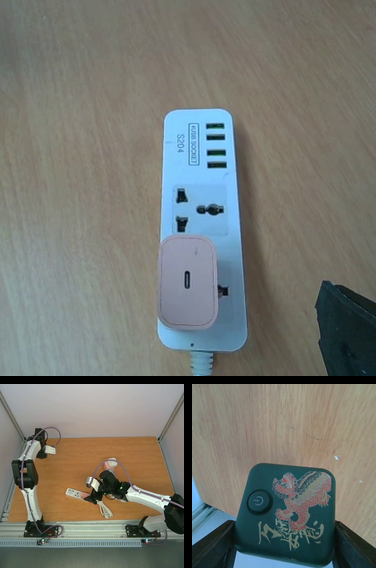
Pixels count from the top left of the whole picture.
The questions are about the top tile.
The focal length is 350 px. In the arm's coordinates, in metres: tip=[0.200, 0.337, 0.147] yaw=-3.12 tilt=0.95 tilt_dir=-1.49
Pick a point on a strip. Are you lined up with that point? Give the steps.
Strip: pixel (204, 169)
Where the gripper would land if it went straight down: (166, 328)
Offset right in the image ≈ 0.024 m
Offset up in the image ≈ 0.101 m
Image right, in the arm's axes = (cos(yaw), sin(yaw)) = (cos(-3.12), sin(-3.12)) = (-1.000, -0.022)
Image up, in the arm's axes = (-sin(yaw), cos(yaw)) = (0.022, -1.000)
Move = offset right × image right + offset up × image up = 0.024 × (-1.000, -0.022) + 0.101 × (0.022, -1.000) = (-0.022, -0.102) m
New position = tip + move = (0.200, 0.337) + (-0.022, -0.102) = (0.178, 0.235) m
Length of the move = √((-0.022)² + (-0.102)²) = 0.104 m
Lined up (within 0.02 m)? 0.104 ≥ 0.02, so no
